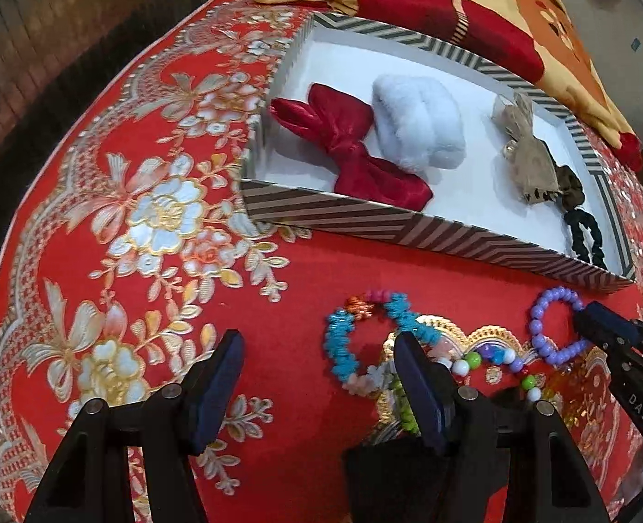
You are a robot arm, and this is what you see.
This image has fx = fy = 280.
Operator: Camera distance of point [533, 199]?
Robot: Somewhere near 169 millimeters.
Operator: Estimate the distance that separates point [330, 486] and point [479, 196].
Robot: Somewhere around 198 millimeters.
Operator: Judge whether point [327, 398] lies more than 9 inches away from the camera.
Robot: no
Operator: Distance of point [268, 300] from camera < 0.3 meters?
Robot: yes
